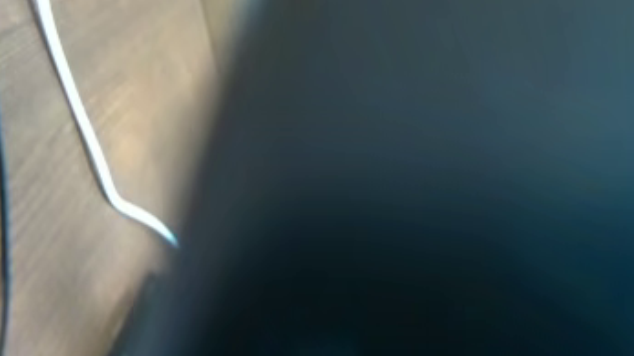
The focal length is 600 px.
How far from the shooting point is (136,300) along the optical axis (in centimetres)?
63.3

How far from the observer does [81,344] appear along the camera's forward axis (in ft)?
1.731

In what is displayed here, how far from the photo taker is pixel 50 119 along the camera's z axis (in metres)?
0.515

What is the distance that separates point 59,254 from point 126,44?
25.9 centimetres

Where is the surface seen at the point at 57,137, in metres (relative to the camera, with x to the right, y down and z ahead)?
(-0.218, -0.034, 0.522)

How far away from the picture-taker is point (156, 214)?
27.38 inches

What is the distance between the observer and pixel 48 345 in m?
0.486

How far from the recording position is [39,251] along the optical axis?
0.484 metres

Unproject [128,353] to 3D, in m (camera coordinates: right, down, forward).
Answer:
(-0.174, 0.163, 0.572)

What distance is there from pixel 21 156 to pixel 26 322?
0.412ft

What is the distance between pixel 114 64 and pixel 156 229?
0.186 m

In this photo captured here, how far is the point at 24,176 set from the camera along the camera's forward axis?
0.475m

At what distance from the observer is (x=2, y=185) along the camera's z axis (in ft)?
1.480

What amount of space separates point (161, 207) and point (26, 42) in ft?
0.883

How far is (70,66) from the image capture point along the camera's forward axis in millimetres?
550

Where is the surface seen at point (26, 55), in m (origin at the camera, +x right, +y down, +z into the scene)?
(-0.230, -0.098, 0.490)
